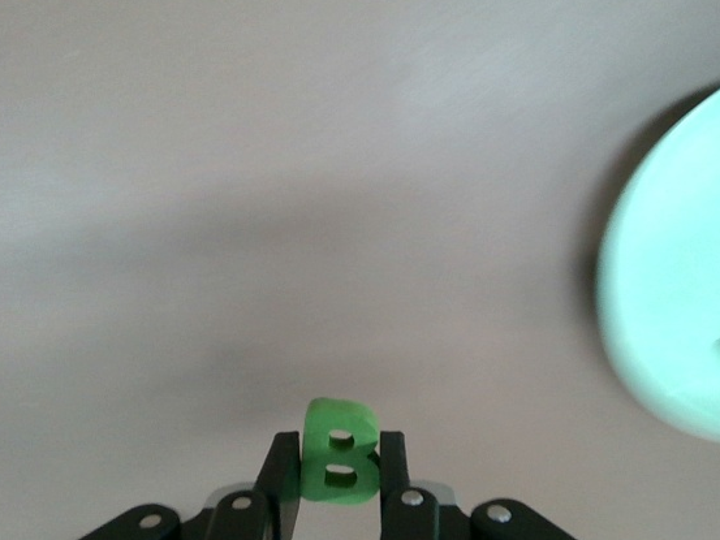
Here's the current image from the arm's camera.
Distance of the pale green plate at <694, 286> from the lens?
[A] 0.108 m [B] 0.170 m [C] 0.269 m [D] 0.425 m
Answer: [C] 0.269 m
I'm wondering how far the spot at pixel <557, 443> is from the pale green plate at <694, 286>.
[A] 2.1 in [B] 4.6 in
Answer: [B] 4.6 in
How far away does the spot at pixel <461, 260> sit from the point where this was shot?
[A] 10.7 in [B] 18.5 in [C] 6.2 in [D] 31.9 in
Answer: [A] 10.7 in
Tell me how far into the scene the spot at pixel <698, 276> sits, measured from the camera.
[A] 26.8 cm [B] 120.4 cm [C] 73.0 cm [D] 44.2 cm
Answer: [A] 26.8 cm
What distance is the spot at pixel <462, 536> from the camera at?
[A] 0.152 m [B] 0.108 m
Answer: [B] 0.108 m
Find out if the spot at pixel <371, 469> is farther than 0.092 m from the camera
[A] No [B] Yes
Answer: [B] Yes
